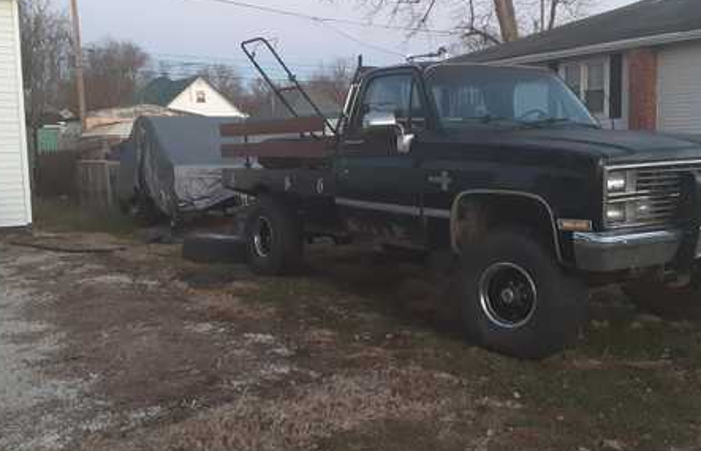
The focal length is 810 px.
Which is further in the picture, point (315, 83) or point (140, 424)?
point (315, 83)

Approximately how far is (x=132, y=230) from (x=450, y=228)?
28.6 feet

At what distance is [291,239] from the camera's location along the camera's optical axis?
27.3 ft

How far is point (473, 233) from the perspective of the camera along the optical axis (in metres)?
5.87

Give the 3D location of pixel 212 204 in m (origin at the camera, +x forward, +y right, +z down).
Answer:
(12.32, -2.08, -0.31)

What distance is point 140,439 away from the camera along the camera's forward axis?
421cm

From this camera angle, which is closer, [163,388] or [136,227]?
[163,388]

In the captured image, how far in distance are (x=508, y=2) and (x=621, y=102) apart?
11.9 meters

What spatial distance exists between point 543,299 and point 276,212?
3.94m

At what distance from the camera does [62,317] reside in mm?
6991

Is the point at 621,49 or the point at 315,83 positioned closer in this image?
the point at 621,49

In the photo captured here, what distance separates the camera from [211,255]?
960cm

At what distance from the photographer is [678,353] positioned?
551 cm

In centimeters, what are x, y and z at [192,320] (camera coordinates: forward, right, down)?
(674, -131, 78)

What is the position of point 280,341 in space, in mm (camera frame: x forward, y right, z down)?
(6045, -516, 859)

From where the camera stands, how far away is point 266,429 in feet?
14.0

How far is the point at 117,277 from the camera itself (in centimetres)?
878

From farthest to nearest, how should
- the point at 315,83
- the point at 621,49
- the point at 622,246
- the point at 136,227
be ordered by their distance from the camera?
the point at 315,83 > the point at 621,49 > the point at 136,227 > the point at 622,246

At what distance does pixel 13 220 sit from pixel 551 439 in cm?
1046

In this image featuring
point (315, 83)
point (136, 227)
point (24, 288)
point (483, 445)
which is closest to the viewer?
point (483, 445)

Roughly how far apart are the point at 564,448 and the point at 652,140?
233 centimetres

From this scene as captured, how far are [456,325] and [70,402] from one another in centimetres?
296

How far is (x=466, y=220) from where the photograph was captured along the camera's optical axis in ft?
19.2
